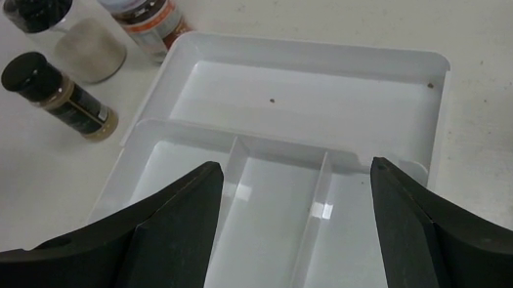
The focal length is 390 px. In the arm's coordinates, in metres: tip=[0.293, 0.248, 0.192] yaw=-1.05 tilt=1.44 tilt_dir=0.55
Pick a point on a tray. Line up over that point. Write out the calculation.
Tray: pixel (405, 66)
Where the gripper would land: (355, 261)
Error right in the image: about 0.060 m
Error up in the image: about 0.157 m
Image right, in the arm's axes = (cos(yaw), sin(yaw)) = (cos(-1.05), sin(-1.05)) = (0.498, -0.867)
Image up, in the arm's axes = (-sin(yaw), cos(yaw)) = (0.867, 0.498)
Move = error right * image right + error up * image up = 0.060 * (0.498, -0.867) + 0.157 * (0.867, 0.498) = (0.166, 0.026) m
Target = tip + move = (0.293, 0.248) + (0.166, 0.026) = (0.459, 0.274) m
Length of the move = sqrt(0.166^2 + 0.026^2) = 0.168 m
Already lined up (within 0.02 m)? 0.168 >= 0.02, so no
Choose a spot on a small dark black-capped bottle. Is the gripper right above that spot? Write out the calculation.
Small dark black-capped bottle: pixel (53, 91)
Where the gripper would land: (355, 261)
Error right in the image: about -0.245 m
Error up in the image: about 0.141 m
Image right, in the arm's axes = (cos(yaw), sin(yaw)) = (cos(-1.05), sin(-1.05)) = (0.498, -0.867)
Image up, in the arm's axes = (-sin(yaw), cos(yaw)) = (0.867, 0.498)
Move = error right * image right + error up * image up = -0.245 * (0.498, -0.867) + 0.141 * (0.867, 0.498) = (0.000, 0.283) m
Target = tip + move = (0.293, 0.248) + (0.000, 0.283) = (0.293, 0.531) m
Length of the move = sqrt(0.000^2 + 0.283^2) = 0.283 m
Lined up (within 0.02 m)? 0.283 >= 0.02, so no
